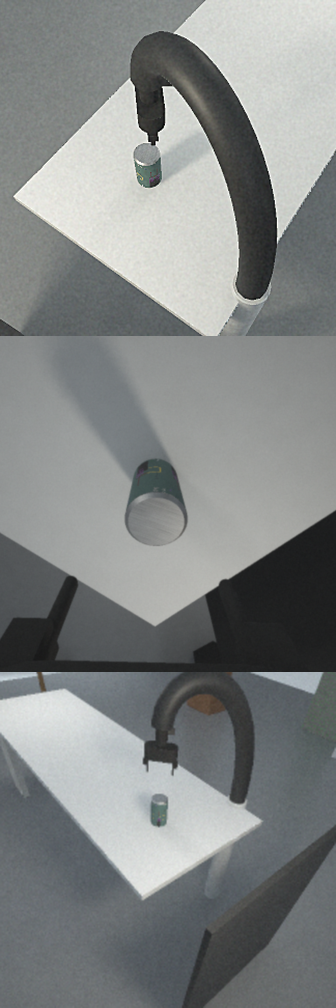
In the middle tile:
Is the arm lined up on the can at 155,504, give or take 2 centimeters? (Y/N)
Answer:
Y
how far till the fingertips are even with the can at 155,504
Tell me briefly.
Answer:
Roughly 9.5 centimeters ahead of the tips.
